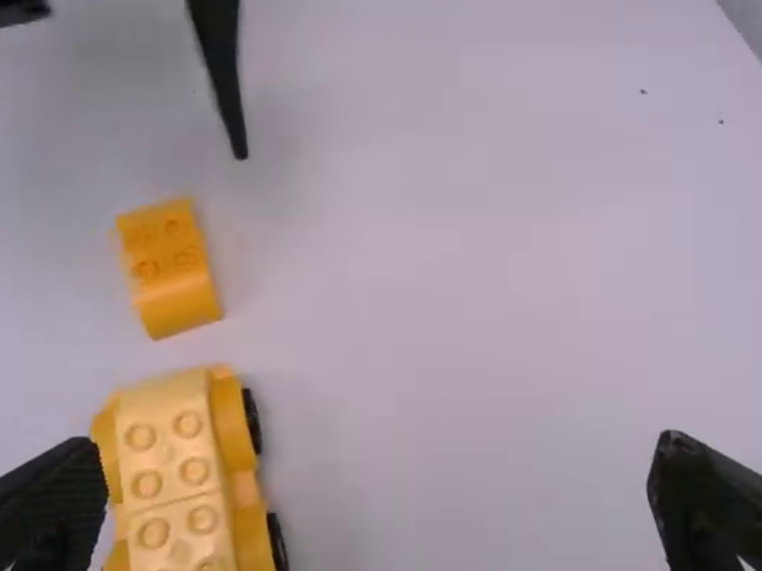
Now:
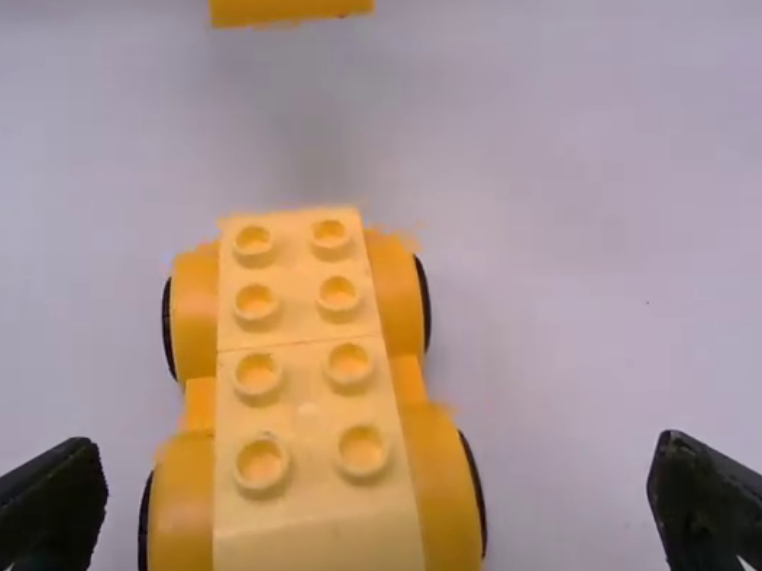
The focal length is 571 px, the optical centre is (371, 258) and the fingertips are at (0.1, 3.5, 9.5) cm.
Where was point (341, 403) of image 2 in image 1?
[198, 542]
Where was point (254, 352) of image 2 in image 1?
[146, 519]
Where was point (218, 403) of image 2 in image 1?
[129, 549]
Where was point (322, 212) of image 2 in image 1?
[178, 402]
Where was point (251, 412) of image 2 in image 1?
[148, 553]
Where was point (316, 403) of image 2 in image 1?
[184, 544]
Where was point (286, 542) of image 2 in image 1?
out of view
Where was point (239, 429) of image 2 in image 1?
[143, 567]
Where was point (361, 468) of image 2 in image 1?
out of view
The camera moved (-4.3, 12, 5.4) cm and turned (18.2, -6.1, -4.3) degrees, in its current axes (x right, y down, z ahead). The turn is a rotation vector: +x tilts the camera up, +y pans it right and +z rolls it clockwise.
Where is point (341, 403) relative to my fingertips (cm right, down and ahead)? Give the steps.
Match in image 1: (198, 542)
Lens distortion: small
With the camera's turn undone = (198, 542) rotated by (-18.2, 6.1, 4.3) degrees = (196, 789)
Parallax in y = 789 − 403 = 386 px
Pixels from centre = 789 − 258 = 531 px
Depth = (focal length × move down − pixels from centre × move ahead) ÷ parallax = (571 × 12 − 531 × 5.4) ÷ 386 = (6852 − 2867.4) ÷ 386 = 3984.6 ÷ 386 = 10.3 cm
Right of the camera = (x − centre x) × depth ÷ focal length = (341 − 371) × 10.3 ÷ 571 = -0.5 cm
Down from the camera = (y − centre y) × depth ÷ focal length = (403 − 258) × 10.3 ÷ 571 = 2.6 cm
From the fingertips = (right, down, depth) − fingertips = (-0.5, 2.6, 10.3) − (0.1, 3.5, 9.5) = (-0.6, -0.9, 0.8) cm
Between the fingers? maybe
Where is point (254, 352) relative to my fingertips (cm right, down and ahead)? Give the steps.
Match in image 1: (146, 519)
Lens distortion: small
With the camera's turn undone = (146, 519) rotated by (-18.2, 6.1, 4.3) degrees = (143, 746)
Parallax in y = 746 − 352 = 394 px
Pixels from centre = 746 − 258 = 488 px
Depth = (focal length × move down − pixels from centre × move ahead) ÷ parallax = (571 × 12 − 488 × 5.4) ÷ 394 = (6852 − 2635.2) ÷ 394 = 4216.8 ÷ 394 = 10.7 cm
Right of the camera = (x − centre x) × depth ÷ focal length = (254 − 371) × 10.7 ÷ 571 = -2.2 cm
Down from the camera = (y − centre y) × depth ÷ focal length = (352 − 258) × 10.7 ÷ 571 = 1.8 cm
From the fingertips = (right, down, depth) − fingertips = (-2.2, 1.8, 10.7) − (0.1, 3.5, 9.5) = (-2.3, -1.7, 1.2) cm
Between the fingers? no
